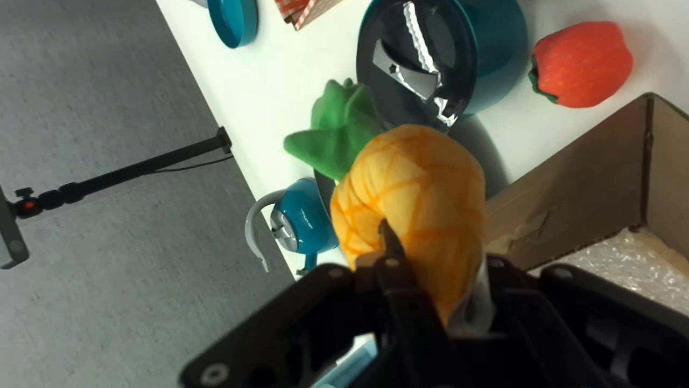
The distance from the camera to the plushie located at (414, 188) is 5.7 in.
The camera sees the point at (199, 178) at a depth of 50.5 in.
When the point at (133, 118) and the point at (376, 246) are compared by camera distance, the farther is the point at (133, 118).
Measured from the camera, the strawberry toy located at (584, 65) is 9.5 in away.
